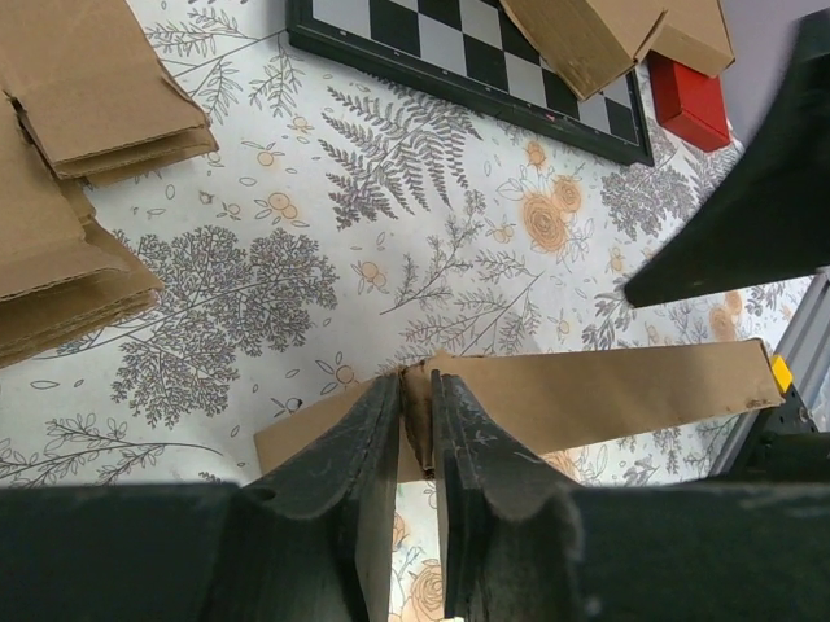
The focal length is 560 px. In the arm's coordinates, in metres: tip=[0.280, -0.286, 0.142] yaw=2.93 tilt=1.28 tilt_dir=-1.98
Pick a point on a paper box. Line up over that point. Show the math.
Paper box: at (29, 97)
Where the gripper would land: (418, 387)
Error right in the image ≈ -0.114 m
Error up in the image ≈ 0.118 m
Image right, in the arm's axes = (cos(yaw), sin(yaw)) = (cos(2.93), sin(2.93)) = (-0.978, 0.210)
Image up, in the arm's axes = (-sin(yaw), cos(yaw)) = (-0.210, -0.978)
Move = error right × image right + error up × image up = -0.114 × (-0.978, 0.210) + 0.118 × (-0.210, -0.978) = (0.087, -0.139) m
Goal = tip + move = (0.280, -0.286) + (0.087, -0.139) = (0.367, -0.425) m
Length of the move = √(0.087² + (-0.139)²) = 0.164 m
Already lined up (within 0.02 m)? 0.164 ≥ 0.02, so no
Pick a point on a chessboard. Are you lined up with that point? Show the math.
Chessboard: at (445, 46)
Where the gripper would land: (418, 387)
Error right in the image ≈ 0.081 m
Error up in the image ≈ 0.255 m
Image right, in the arm's axes = (cos(yaw), sin(yaw)) = (cos(2.93), sin(2.93)) = (-0.978, 0.210)
Image up, in the arm's axes = (-sin(yaw), cos(yaw)) = (-0.210, -0.978)
Move = error right × image right + error up × image up = 0.081 × (-0.978, 0.210) + 0.255 × (-0.210, -0.978) = (-0.133, -0.232) m
Goal = tip + move = (0.280, -0.286) + (-0.133, -0.232) = (0.147, -0.518) m
Length of the move = √((-0.133)² + (-0.232)²) = 0.267 m
Lined up (within 0.02 m)? 0.267 ≥ 0.02, so no
